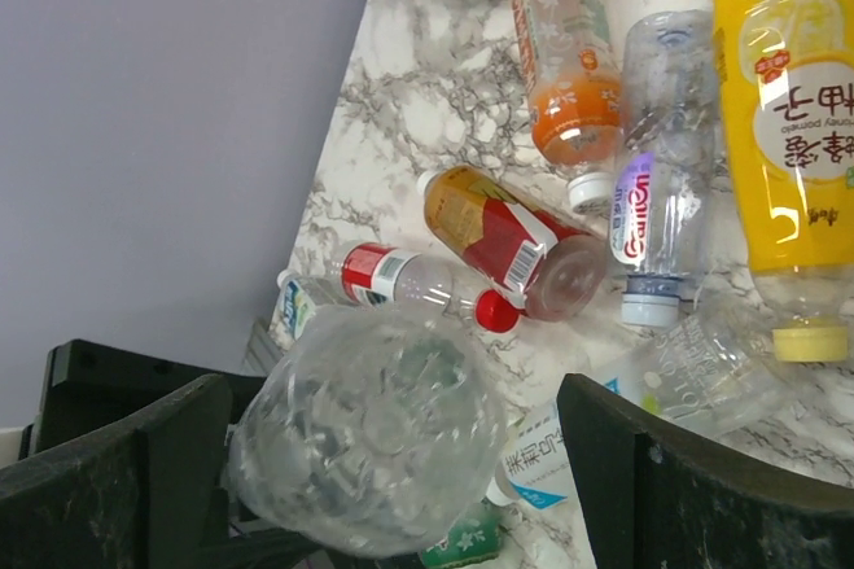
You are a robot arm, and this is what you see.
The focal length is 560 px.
Q: Would you need to slide right to line up with the orange-labelled bottle at (570, 71)? Yes or no?
A: yes
Q: Would you need to slide right to line up with the purple label at (631, 204)? Yes or no?
A: yes
Q: Would you need to slide right to line up with the yellow bottle at (791, 44)? Yes or no?
A: yes
Q: What's the forward offset of the yellow bottle at (791, 44) from the fingertips along the tool axis in mm? Digits only.
A: 174
Q: Range to the purple label at (631, 204) in mm? Digits only.
A: 320
Q: Along the line the hand is pointing, how far ahead of the fingertips does the orange-labelled bottle at (570, 71) lie in mm? Digits only.
A: 266
